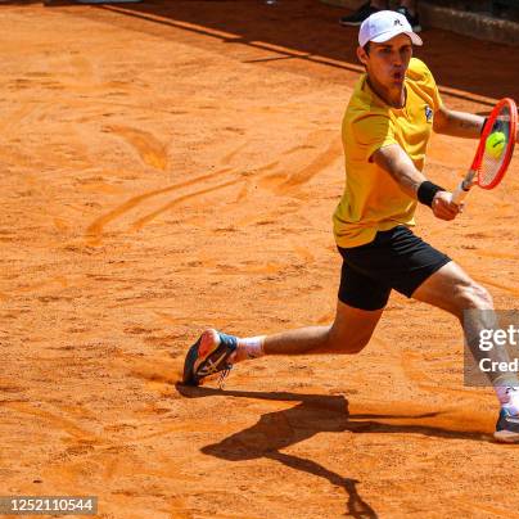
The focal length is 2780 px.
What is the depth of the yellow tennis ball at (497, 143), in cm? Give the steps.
Endpoints: (496, 130), (496, 159)
True size ≈ 13.1 cm
Apparent size = 159 − 130 = 29 px
Depth = focal length × true size ÷ apparent size = 2780 × 13.1 ÷ 29 = 1255.8 cm
